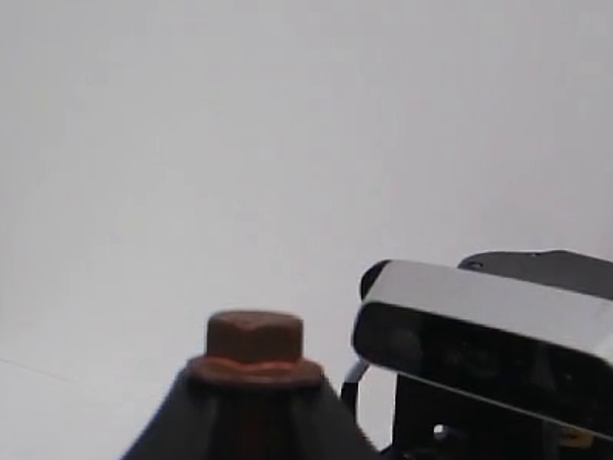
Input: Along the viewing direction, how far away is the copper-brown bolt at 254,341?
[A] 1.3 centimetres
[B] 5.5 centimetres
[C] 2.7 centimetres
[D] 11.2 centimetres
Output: [D]
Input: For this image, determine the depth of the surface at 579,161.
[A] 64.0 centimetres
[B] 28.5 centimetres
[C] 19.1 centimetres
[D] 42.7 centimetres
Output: [A]
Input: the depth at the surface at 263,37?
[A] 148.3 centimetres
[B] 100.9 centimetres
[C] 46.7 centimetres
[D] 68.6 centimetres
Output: [D]
